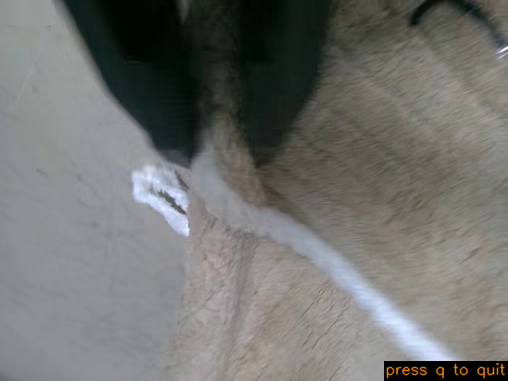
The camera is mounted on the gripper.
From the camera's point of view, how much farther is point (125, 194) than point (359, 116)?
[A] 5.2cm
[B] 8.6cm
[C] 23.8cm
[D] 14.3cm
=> [A] 5.2cm
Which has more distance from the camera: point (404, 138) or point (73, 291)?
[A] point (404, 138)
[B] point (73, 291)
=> [B] point (73, 291)
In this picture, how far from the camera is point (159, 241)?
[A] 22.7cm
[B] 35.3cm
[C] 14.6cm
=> [C] 14.6cm
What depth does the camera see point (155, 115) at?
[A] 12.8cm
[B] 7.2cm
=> [B] 7.2cm
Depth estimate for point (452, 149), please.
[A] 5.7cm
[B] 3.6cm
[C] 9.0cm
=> [C] 9.0cm
